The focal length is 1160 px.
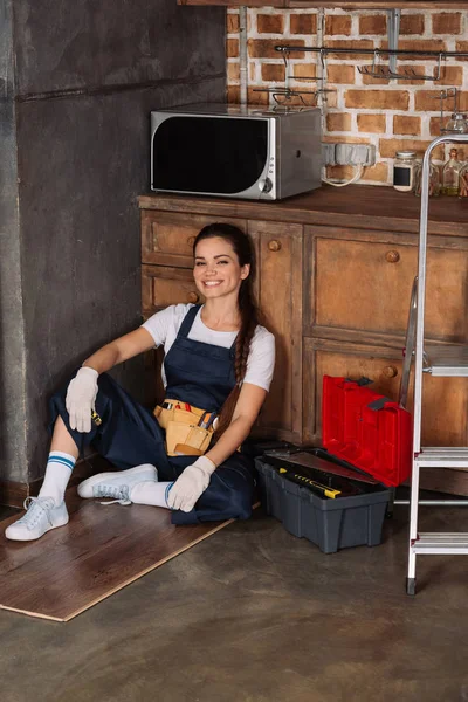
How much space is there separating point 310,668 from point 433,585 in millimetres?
589

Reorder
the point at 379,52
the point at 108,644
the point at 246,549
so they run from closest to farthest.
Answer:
the point at 108,644 → the point at 246,549 → the point at 379,52

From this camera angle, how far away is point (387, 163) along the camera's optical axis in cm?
433

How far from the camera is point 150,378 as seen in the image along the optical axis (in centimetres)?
436

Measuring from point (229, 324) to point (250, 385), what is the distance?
260 millimetres

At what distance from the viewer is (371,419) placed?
3629 millimetres

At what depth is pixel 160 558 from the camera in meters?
3.44

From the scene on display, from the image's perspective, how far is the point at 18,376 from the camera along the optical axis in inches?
146

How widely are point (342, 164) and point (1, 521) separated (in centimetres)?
182

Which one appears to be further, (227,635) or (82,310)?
(82,310)

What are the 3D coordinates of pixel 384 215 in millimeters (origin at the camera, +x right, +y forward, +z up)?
(485, 3748, 436)

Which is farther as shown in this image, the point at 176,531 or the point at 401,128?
the point at 401,128

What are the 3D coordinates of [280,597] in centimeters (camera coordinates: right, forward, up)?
(13, 322, -68)

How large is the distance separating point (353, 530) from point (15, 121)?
160 cm

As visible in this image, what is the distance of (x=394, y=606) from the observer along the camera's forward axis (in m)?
3.16

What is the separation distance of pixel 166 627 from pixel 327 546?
2.11ft

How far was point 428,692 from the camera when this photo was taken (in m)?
2.76

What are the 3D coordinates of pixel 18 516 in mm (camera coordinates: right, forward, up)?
(-694, 3740, -533)

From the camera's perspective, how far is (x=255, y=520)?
374cm

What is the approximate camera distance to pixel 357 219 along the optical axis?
378cm

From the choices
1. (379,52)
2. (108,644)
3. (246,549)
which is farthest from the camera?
(379,52)

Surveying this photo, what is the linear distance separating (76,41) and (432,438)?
5.67ft
